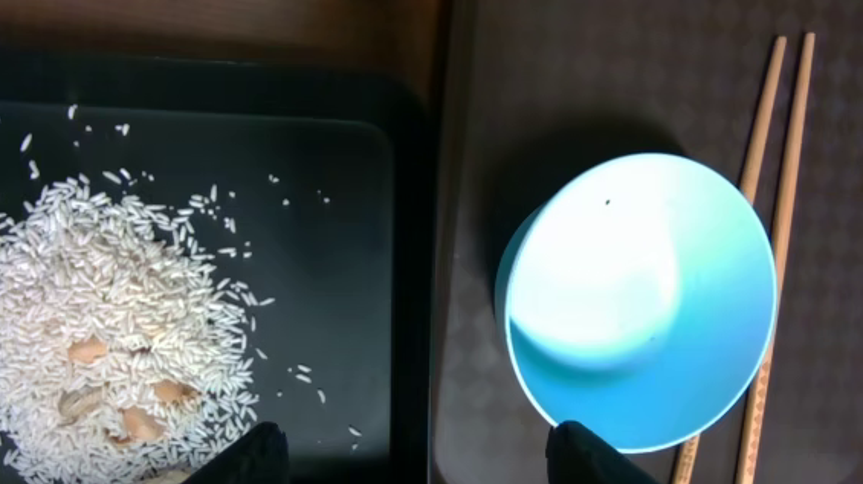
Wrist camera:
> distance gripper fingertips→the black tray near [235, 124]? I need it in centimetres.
16.0 centimetres
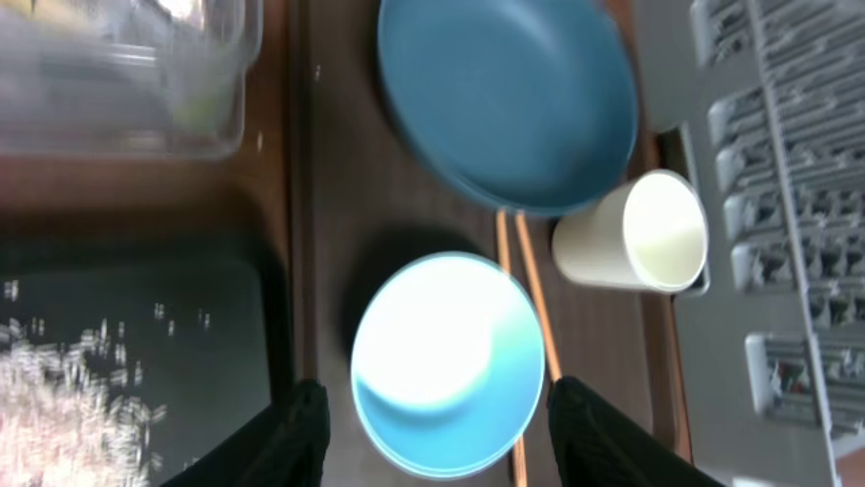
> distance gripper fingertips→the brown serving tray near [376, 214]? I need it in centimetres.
20.1 centimetres
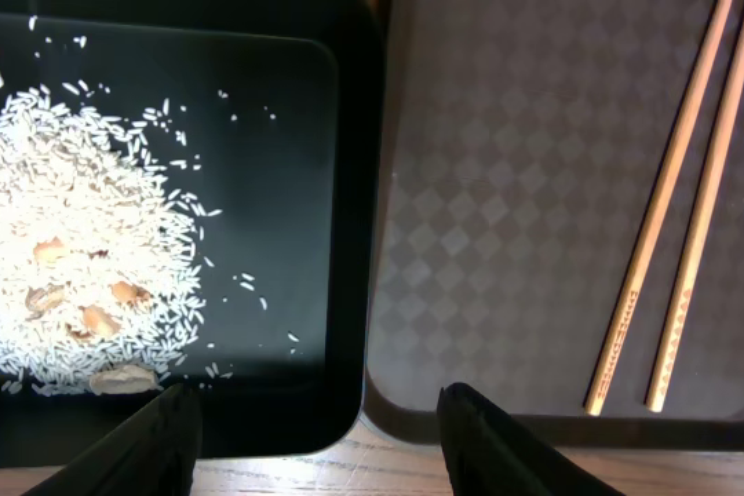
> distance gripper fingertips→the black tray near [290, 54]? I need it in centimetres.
15.5 centimetres
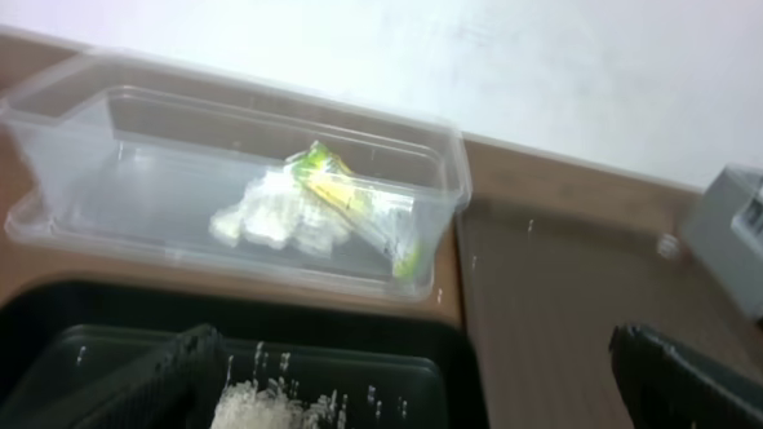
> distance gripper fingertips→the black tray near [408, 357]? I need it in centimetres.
21.8 centimetres
